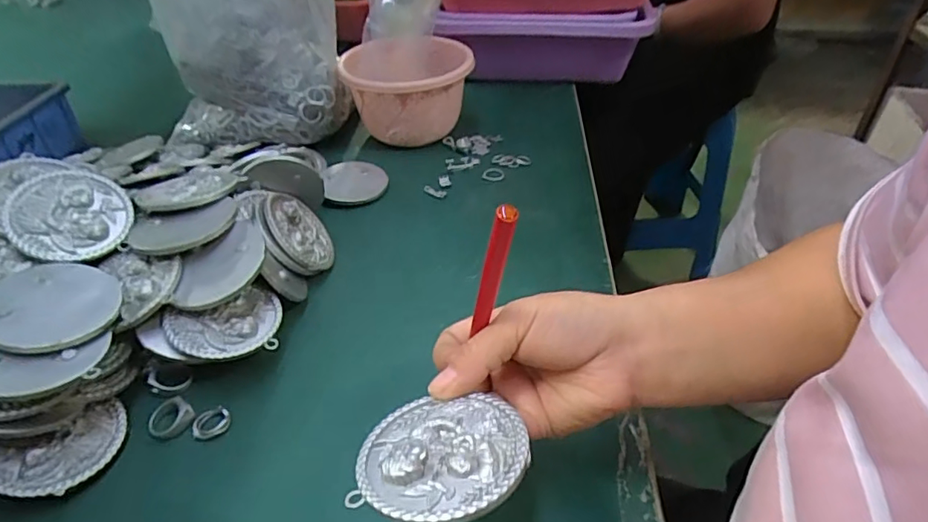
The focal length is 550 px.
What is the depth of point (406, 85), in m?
0.588
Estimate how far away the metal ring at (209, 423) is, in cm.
35.4
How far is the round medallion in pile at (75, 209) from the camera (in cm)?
38.5
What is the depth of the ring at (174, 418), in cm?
35.3
